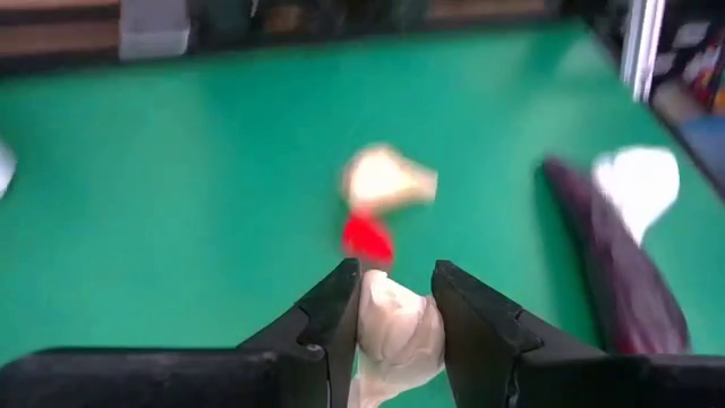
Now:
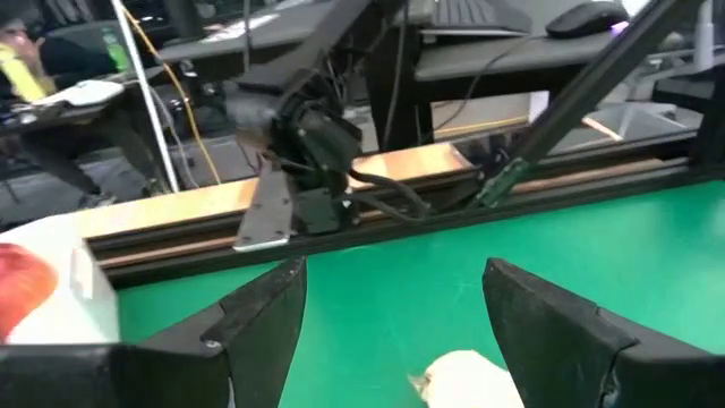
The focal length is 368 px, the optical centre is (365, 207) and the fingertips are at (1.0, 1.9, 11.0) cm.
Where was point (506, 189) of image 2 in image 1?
[418, 13]
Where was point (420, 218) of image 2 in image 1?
[332, 33]
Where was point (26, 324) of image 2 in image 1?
out of view
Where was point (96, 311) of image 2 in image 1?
out of view
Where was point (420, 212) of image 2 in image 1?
[333, 26]
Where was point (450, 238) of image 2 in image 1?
[359, 58]
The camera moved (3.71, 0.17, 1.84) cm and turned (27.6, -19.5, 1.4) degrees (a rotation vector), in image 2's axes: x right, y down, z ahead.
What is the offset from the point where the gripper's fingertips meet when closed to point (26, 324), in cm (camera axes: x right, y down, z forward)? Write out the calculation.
In image 1: out of view, so can't triangulate
Depth by eye ≈ 22.0 cm
Right of the camera ≈ -20.6 cm
Down from the camera ≈ 7.1 cm
Offset = (right, down, depth) - fingertips = (-20.6, 7.1, 22.0) - (1.0, 1.9, 11.0) = (-21.6, 5.2, 11.0) cm
Between the fingers? no
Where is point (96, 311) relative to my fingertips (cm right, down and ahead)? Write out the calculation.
In image 1: out of view, so can't triangulate
Depth by eye ≈ 26.8 cm
Right of the camera ≈ -19.9 cm
Down from the camera ≈ 7.6 cm
Offset = (right, down, depth) - fingertips = (-19.9, 7.6, 26.8) - (1.0, 1.9, 11.0) = (-20.9, 5.7, 15.8) cm
Between the fingers? no
